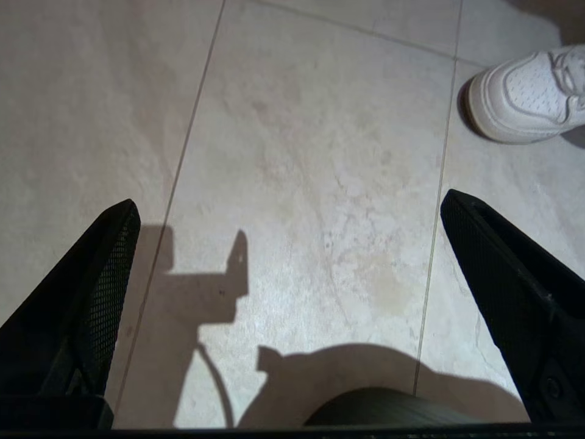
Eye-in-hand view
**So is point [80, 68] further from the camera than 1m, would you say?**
No.

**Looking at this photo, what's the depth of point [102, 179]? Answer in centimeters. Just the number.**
40.9

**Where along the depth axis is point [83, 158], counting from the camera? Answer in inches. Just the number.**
16.1

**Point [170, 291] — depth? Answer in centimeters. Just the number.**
40.4

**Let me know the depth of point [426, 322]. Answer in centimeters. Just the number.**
46.1

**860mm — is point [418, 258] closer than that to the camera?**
Yes.

